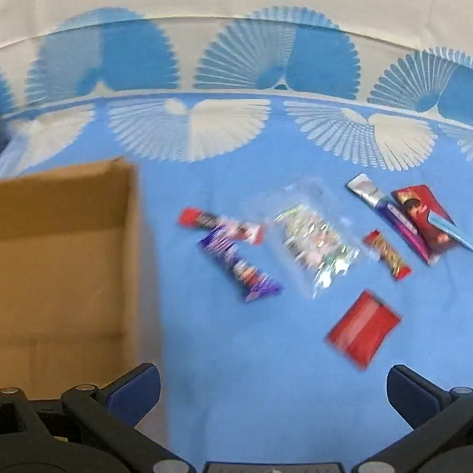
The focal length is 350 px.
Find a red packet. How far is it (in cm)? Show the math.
Location: (362, 331)
Opposite edges: (345, 313), (381, 344)
Span in pixels = sqrt((381 - 345)^2 + (344 - 313)^2) = 48 px
True span: about 5.2 cm
Depth = focal length * true span / span in pixels = 350 * 5.2 / 48 = 37.9 cm
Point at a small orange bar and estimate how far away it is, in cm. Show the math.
Location: (388, 255)
Opposite edges: (369, 233), (405, 276)
Span in pixels = sqrt((405 - 369)^2 + (276 - 233)^2) = 56 px
True span: about 7.0 cm
Depth = focal length * true span / span in pixels = 350 * 7.0 / 56 = 43.8 cm
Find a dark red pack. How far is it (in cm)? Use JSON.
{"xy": [426, 221], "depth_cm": 44.1}
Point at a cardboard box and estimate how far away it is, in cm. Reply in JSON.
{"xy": [135, 259], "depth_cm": 24.6}
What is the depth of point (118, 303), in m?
0.321
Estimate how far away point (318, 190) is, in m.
0.446
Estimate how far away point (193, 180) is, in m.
0.431
